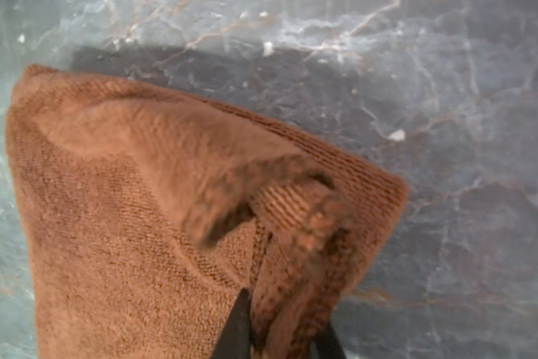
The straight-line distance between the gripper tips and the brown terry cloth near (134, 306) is 74 mm.
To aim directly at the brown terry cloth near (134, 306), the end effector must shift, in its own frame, down.
